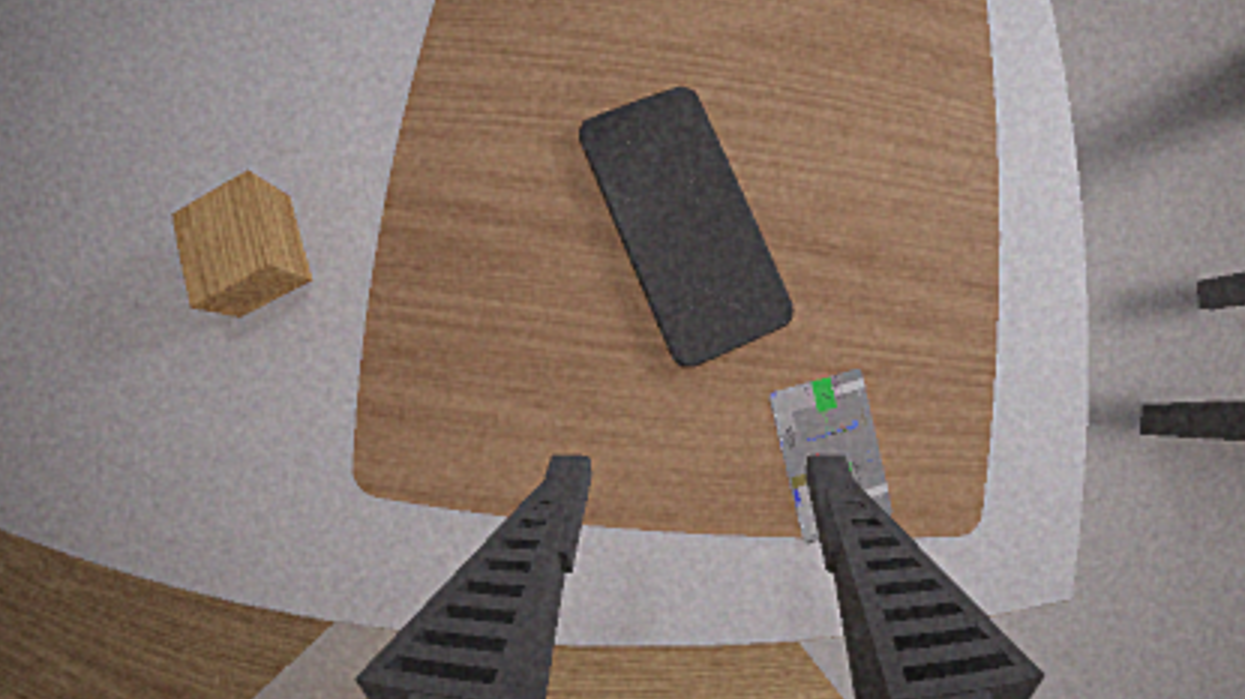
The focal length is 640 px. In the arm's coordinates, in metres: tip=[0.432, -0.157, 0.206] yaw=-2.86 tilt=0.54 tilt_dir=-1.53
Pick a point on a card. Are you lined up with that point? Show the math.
Card: at (829, 427)
Spot straight below the gripper: (651, 421)
Offset right in the image ≈ 0.095 m
Offset up in the image ≈ -0.005 m
Image right, in the arm's axes = (cos(yaw), sin(yaw)) = (cos(-2.86), sin(-2.86)) = (-0.961, -0.278)
Image up, in the arm's axes = (-sin(yaw), cos(yaw)) = (0.278, -0.961)
Move = offset right * image right + offset up * image up = 0.095 * (-0.961, -0.278) + (-0.005) * (0.278, -0.961) = (-0.093, -0.022) m
New position = tip + move = (0.432, -0.157) + (-0.093, -0.022) = (0.339, -0.179) m
Distance to move = sqrt((-0.093)^2 + (-0.022)^2) = 0.096 m
Lined up (within 0.02 m)? 0.096 >= 0.02, so no
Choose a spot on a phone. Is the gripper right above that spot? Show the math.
Phone: at (685, 226)
Spot straight below the gripper: (651, 421)
Offset right in the image ≈ 0.016 m
Offset up in the image ≈ 0.099 m
Image right, in the arm's axes = (cos(yaw), sin(yaw)) = (cos(-2.86), sin(-2.86)) = (-0.961, -0.278)
Image up, in the arm's axes = (-sin(yaw), cos(yaw)) = (0.278, -0.961)
Move = offset right * image right + offset up * image up = 0.016 * (-0.961, -0.278) + 0.099 * (0.278, -0.961) = (0.012, -0.100) m
New position = tip + move = (0.432, -0.157) + (0.012, -0.100) = (0.444, -0.257) m
Distance to move = sqrt(0.012^2 + (-0.100)^2) = 0.101 m
Lined up (within 0.02 m)? 0.101 >= 0.02, so no
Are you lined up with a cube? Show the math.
Cube: at (241, 247)
Spot straight below the gripper: (651, 421)
Offset right in the image ≈ -0.204 m
Offset up in the image ≈ 0.080 m
Image right, in the arm's axes = (cos(yaw), sin(yaw)) = (cos(-2.86), sin(-2.86)) = (-0.961, -0.278)
Image up, in the arm's axes = (-sin(yaw), cos(yaw)) = (0.278, -0.961)
Move = offset right * image right + offset up * image up = -0.204 * (-0.961, -0.278) + 0.080 * (0.278, -0.961) = (0.218, -0.020) m
New position = tip + move = (0.432, -0.157) + (0.218, -0.020) = (0.650, -0.177) m
Distance to move = sqrt(0.218^2 + (-0.020)^2) = 0.219 m
Lined up (within 0.02 m)? 0.219 >= 0.02, so no
